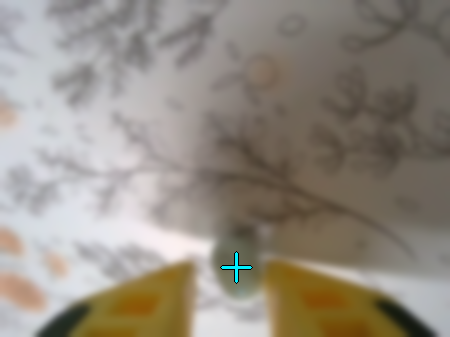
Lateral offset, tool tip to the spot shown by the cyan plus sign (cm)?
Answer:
right 0.2
